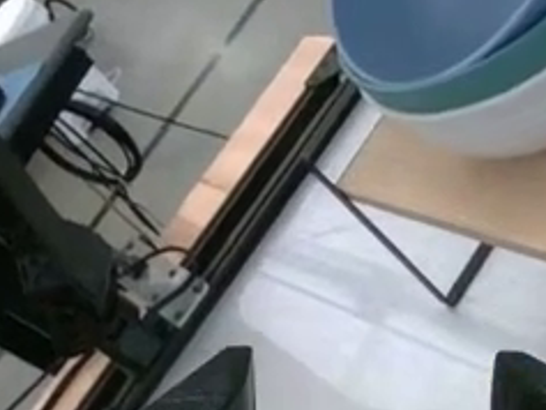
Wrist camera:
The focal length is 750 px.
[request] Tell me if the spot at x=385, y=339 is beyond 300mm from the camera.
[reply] Yes.
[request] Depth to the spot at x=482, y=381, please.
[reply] 53.5cm.
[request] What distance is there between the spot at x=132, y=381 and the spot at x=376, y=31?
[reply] 56.2cm.
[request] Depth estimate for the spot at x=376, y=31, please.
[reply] 37.9cm.
